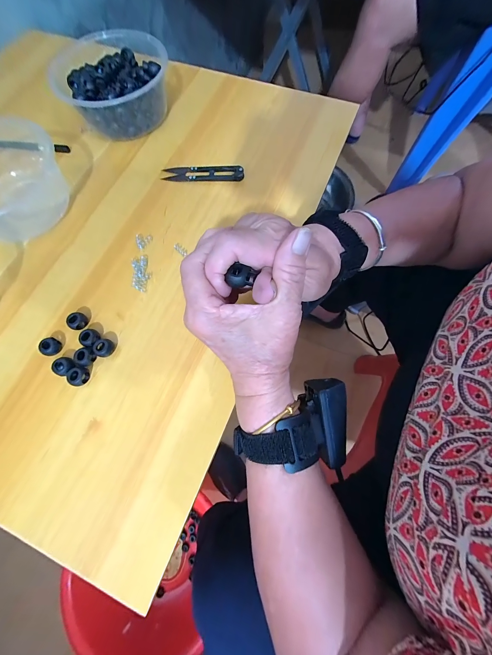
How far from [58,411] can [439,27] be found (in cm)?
91.8

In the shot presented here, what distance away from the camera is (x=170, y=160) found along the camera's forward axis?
305mm

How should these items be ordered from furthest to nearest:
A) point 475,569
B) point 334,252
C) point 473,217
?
1. point 473,217
2. point 334,252
3. point 475,569

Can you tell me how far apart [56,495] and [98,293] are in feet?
0.599

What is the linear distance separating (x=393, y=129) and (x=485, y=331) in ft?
3.525

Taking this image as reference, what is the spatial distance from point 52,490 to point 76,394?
0.077m

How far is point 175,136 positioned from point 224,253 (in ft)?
0.902

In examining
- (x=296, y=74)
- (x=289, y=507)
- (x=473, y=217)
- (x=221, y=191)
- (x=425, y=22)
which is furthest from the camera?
(x=296, y=74)

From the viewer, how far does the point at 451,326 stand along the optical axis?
190mm

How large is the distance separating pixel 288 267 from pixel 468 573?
156mm

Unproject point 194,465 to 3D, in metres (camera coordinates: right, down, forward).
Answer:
(-0.044, 0.118, 0.210)

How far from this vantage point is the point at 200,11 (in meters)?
0.678

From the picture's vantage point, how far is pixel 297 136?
32.0cm

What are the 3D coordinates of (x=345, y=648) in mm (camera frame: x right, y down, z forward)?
(56, 180, 138)

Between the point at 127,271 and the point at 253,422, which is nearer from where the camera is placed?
the point at 253,422

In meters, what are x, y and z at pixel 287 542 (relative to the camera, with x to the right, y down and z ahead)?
(0.026, 0.138, 0.158)

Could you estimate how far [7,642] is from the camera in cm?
59.7

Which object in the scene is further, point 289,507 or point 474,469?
point 289,507

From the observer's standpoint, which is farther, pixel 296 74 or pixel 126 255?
pixel 296 74

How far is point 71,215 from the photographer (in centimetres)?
29.1

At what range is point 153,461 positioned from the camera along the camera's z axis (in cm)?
21.1

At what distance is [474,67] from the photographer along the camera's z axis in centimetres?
54.8

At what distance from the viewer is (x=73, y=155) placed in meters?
0.320
